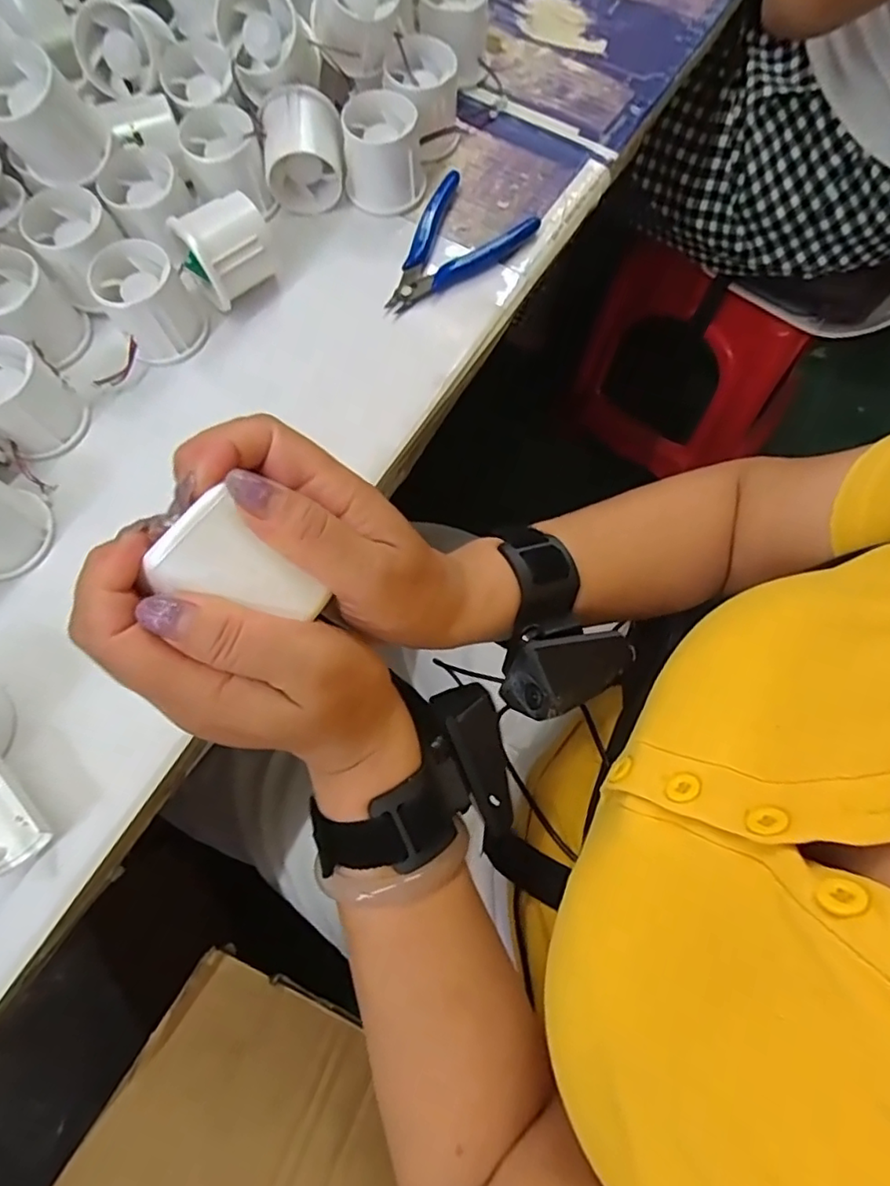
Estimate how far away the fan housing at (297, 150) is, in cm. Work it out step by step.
Edge pixels: (297, 84), (309, 215)
Real size ~ 9.2 cm
Size in the image = sqrt((309 - 297)**2 + (215 - 84)**2) = 132 px
Focal length ~ 590 px
Distance from the camera = focal length * real size / size in the image = 590 * 9.2 / 132 = 41.1 cm
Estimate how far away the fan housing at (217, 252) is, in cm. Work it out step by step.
Edge pixels: (176, 217), (226, 313)
Real size ~ 7.1 cm
Size in the image = sqrt((226 - 176)**2 + (313 - 217)**2) = 108 px
Distance from the camera = focal length * real size / size in the image = 590 * 7.1 / 108 = 38.8 cm
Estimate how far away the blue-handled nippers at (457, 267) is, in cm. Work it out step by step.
Edge pixels: (459, 175), (385, 308)
Real size ~ 10.9 cm
Size in the image = sqrt((459 - 385)**2 + (308 - 175)**2) = 152 px
Distance from the camera = focal length * real size / size in the image = 590 * 10.9 / 152 = 42.3 cm
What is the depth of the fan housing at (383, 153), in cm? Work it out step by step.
Edge pixels: (378, 89), (387, 217)
Real size ~ 9.0 cm
Size in the image = sqrt((387 - 378)**2 + (217 - 89)**2) = 128 px
Distance from the camera = focal length * real size / size in the image = 590 * 9.0 / 128 = 41.5 cm
